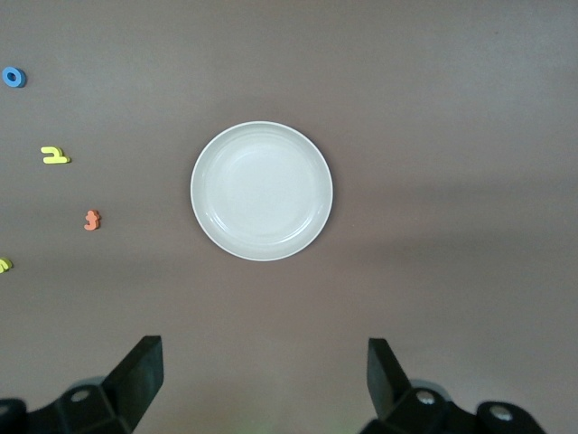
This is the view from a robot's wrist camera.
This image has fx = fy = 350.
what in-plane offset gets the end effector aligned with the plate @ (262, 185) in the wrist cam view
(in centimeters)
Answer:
left by 2.7, up by 6.7
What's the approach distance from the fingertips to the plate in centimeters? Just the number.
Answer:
35.0
